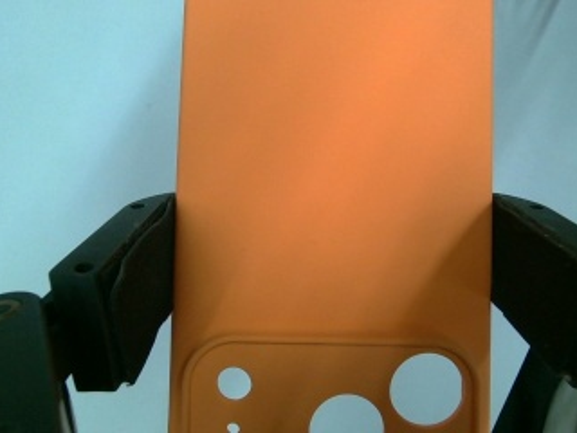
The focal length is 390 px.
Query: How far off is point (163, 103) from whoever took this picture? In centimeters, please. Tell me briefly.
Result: 22.4 cm, roughly.
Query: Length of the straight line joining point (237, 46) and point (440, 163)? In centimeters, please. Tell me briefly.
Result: approx 5.0 cm
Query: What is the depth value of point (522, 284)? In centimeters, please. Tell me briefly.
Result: Maybe 7.5 cm.
